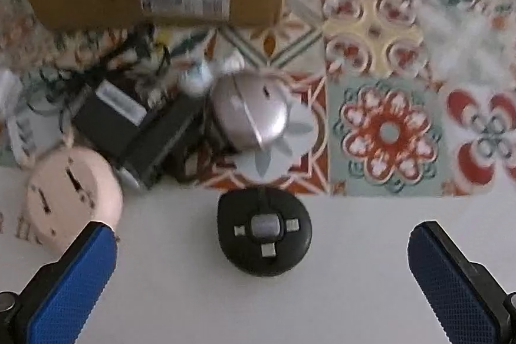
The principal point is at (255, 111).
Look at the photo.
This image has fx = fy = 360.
Roughly where is the silver mouse relative to the camera, in millimetres? Use x right, y down, z forward for the axes and give x, y, z.
(-7, -12, 236)
